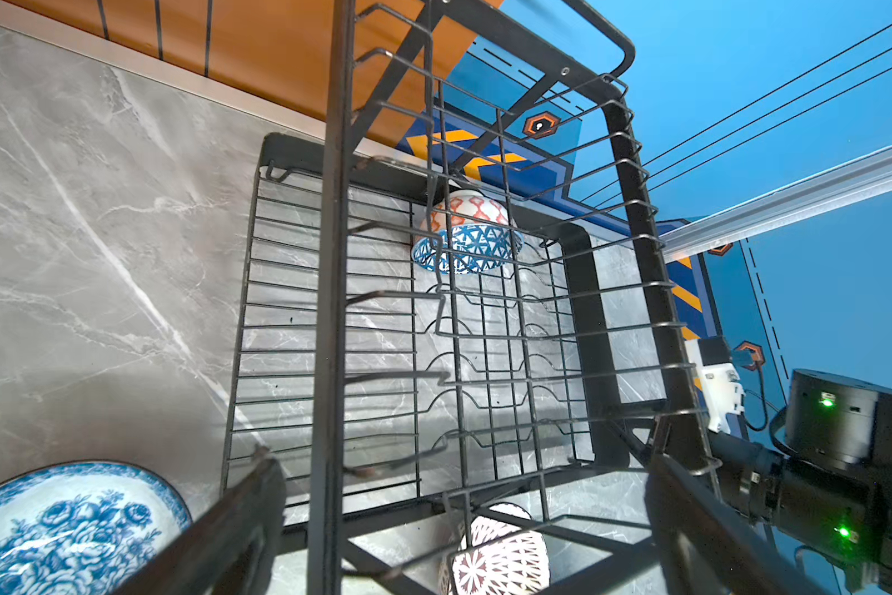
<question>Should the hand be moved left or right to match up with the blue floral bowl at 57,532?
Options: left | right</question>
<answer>left</answer>
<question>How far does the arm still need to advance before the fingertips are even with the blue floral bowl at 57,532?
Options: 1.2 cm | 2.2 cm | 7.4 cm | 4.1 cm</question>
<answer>7.4 cm</answer>
